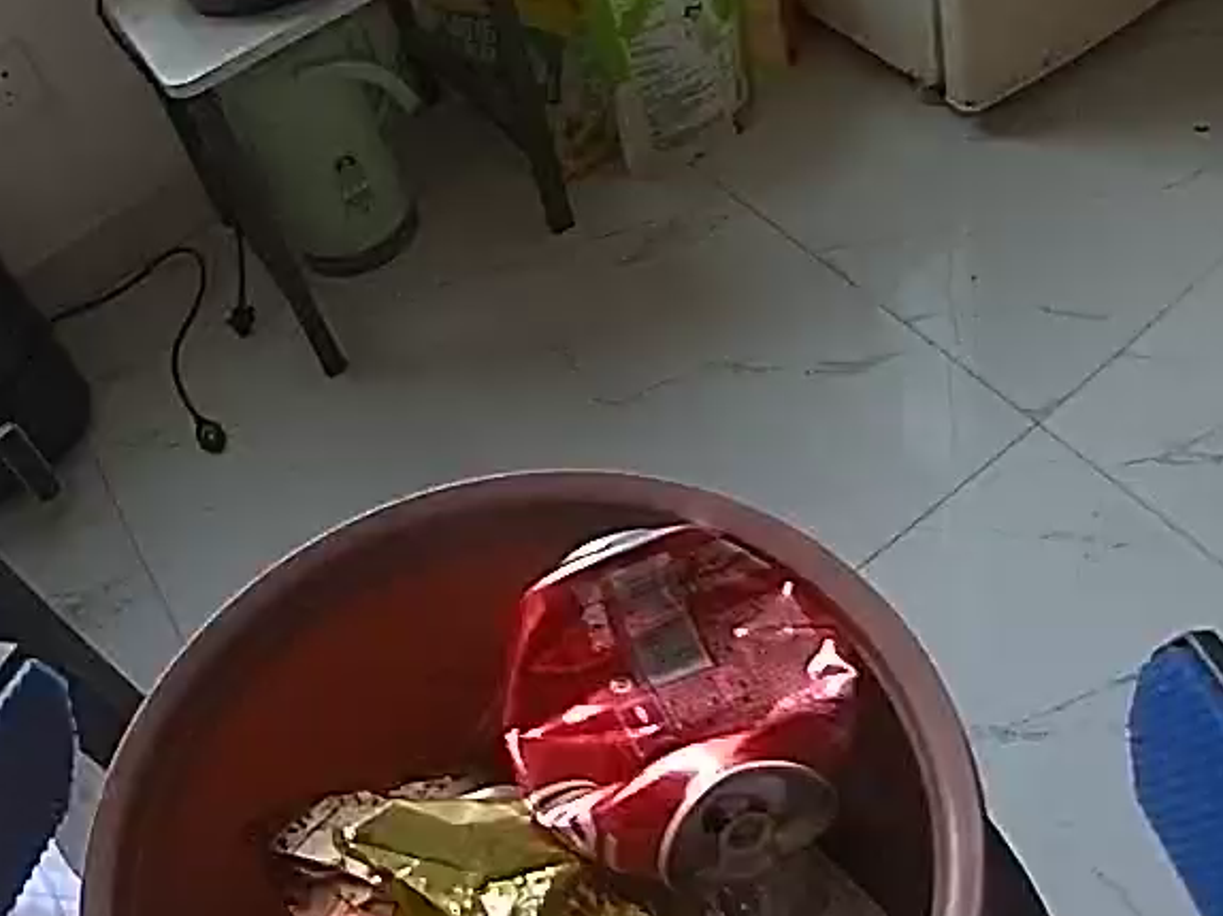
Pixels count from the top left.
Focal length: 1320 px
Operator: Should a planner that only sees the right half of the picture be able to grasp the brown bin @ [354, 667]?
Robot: No
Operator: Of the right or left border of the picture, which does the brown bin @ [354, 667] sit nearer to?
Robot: Left
